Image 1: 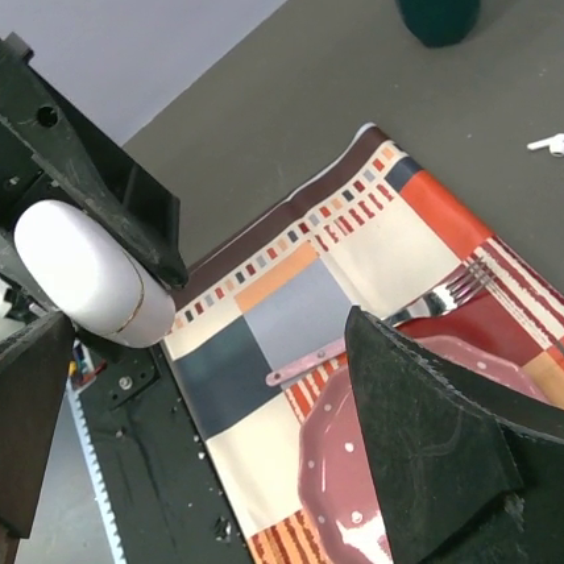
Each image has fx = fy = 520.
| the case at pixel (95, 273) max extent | 5.7 cm. |
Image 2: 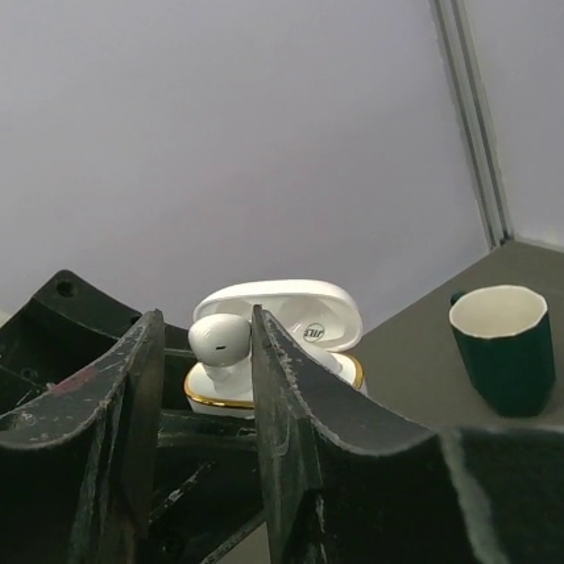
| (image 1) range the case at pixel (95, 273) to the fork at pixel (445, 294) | 36.9 cm. |
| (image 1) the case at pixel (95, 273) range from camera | 14.0 cm. |
